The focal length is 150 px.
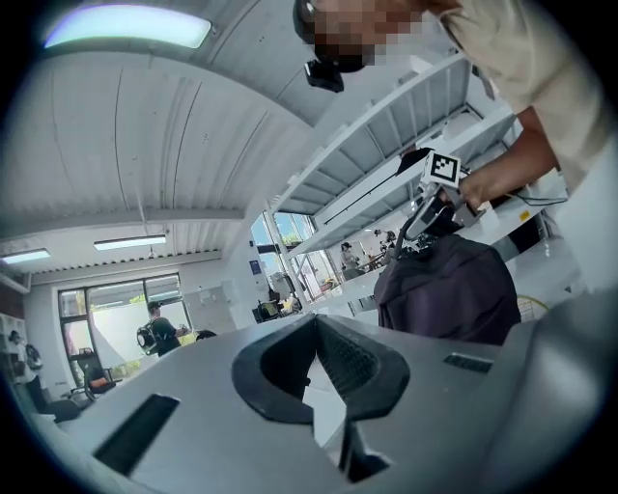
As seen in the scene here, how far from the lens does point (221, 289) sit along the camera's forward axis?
10.171 feet

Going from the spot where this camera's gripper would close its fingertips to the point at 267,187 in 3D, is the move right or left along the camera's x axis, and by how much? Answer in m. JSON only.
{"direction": "left", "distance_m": 0.667}

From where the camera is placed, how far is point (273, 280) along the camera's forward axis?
453.6 centimetres

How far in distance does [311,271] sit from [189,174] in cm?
554.9

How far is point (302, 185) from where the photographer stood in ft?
3.379

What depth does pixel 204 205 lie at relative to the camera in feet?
6.497

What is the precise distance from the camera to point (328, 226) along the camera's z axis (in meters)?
0.846

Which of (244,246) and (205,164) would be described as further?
(244,246)

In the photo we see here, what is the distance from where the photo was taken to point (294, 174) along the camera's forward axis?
6.232ft

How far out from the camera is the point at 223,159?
147.8cm

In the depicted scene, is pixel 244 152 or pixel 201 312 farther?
pixel 201 312

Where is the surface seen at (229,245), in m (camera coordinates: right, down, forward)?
(-1.958, -0.029, 3.191)

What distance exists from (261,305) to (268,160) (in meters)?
3.257

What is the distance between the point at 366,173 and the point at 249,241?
13.946 feet

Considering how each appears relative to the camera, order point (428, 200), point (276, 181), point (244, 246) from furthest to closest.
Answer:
point (244, 246), point (276, 181), point (428, 200)

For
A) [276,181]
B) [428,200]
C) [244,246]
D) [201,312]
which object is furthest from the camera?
[244,246]

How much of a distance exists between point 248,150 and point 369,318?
2257 mm

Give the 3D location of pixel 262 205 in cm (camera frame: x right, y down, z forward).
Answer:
(-82.1, -69.0, 228.7)

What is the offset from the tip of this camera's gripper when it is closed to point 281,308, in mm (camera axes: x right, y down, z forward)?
(-960, 1866, 4188)

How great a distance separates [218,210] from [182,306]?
2.650 meters

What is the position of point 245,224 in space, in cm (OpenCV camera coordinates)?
(-125.3, -42.6, 260.6)

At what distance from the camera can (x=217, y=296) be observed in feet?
9.691

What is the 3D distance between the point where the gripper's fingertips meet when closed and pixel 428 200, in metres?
0.291

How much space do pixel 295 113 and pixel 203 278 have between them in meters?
3.852

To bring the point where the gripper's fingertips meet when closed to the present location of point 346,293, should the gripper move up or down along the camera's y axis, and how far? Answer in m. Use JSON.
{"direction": "down", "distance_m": 0.220}

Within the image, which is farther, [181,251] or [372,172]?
[181,251]

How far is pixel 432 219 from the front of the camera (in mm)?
235
